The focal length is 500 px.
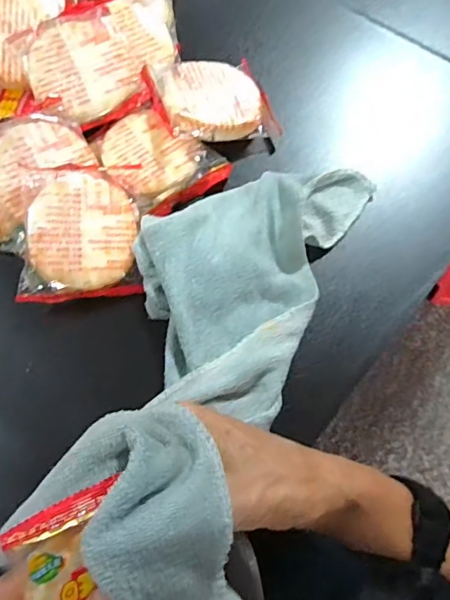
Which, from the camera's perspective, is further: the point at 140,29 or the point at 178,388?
the point at 140,29

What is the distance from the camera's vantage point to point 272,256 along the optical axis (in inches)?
14.48

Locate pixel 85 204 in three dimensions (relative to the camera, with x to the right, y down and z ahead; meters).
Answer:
(-0.099, -0.069, 0.350)

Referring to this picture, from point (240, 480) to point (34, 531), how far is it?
9.3 cm

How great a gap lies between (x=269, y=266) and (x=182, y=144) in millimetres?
122

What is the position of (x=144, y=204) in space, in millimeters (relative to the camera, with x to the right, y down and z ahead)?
(-62, -73, 378)

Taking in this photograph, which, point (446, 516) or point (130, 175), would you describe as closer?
point (446, 516)

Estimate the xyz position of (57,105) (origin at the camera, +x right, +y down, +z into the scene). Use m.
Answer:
(-0.133, -0.154, 0.382)

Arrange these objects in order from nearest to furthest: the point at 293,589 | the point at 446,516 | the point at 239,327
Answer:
the point at 446,516
the point at 239,327
the point at 293,589

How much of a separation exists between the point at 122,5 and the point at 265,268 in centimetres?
26.5

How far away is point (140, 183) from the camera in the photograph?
0.38 metres

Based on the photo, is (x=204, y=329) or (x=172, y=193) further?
(x=172, y=193)

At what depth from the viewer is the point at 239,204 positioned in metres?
0.37

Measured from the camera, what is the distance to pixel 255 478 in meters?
0.25

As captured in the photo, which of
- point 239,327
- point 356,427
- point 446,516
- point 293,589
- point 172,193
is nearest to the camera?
point 446,516

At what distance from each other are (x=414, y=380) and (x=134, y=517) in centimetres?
97.4

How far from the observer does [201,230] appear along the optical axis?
0.35 m

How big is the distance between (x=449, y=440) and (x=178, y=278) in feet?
2.98

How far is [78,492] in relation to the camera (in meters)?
0.23

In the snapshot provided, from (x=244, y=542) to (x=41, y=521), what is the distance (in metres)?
0.13

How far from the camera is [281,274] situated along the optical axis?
1.186 ft

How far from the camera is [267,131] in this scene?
1.353 feet

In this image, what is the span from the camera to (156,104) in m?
0.39
